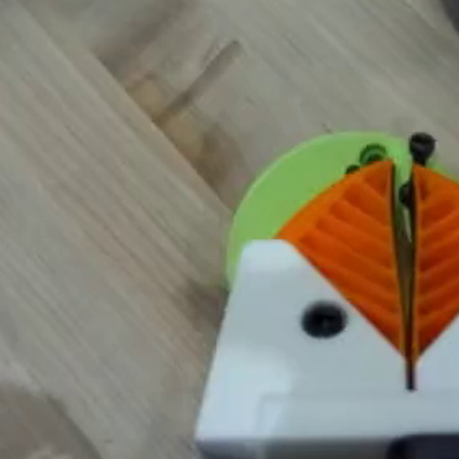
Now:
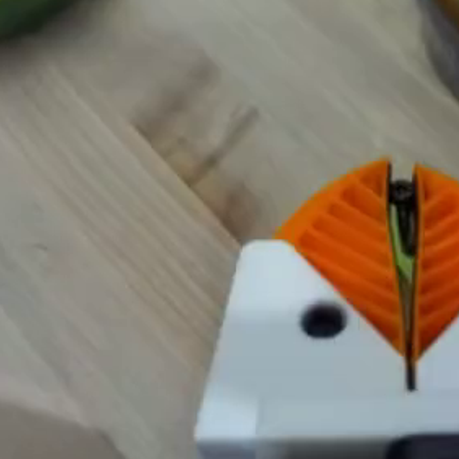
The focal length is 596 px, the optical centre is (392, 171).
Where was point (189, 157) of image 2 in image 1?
[159, 93]
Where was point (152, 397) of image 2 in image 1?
[112, 362]
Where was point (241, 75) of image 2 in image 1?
[221, 2]
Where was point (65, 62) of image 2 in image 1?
out of view
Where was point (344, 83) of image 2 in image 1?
[337, 15]
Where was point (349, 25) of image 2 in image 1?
out of view
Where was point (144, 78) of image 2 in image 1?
[109, 3]
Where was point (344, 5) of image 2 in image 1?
out of view
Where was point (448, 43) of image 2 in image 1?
out of view
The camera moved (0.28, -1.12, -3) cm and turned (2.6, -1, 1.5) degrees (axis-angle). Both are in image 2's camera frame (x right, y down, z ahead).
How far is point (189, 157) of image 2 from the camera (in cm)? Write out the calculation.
Same point in image 1: (159, 93)
Lens distortion: small
With the camera's turn undone = (159, 93) rotated by (-2.6, 1, -1.5) degrees = (170, 127)
Shift in y = 127 − 157 = -30 px
Pixels from centre = 127 − 171 = -44 px
Depth = (focal length × move down − pixels from centre × move ahead) / shift = (596 × (-1.12) − (-44) × (-3)) / (-30) = (-667.52 − 132) / (-30) = -799.52 / (-30) = 26.7 cm
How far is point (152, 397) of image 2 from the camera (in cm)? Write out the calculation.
Same point in image 1: (112, 362)
Lens distortion: small
With the camera's turn undone = (112, 362) rotated by (-2.6, 1, -1.5) degrees = (126, 398)
Shift in x = 126 − 152 = -26 px
Pixels from centre = 126 − 392 = -266 px
Depth = (focal length × move right − pixels from centre × move ahead) / shift = (596 × 0.28 − (-266) × (-3)) / (-26) = (166.88 − 798) / (-26) = -631.12 / (-26) = 24.3 cm
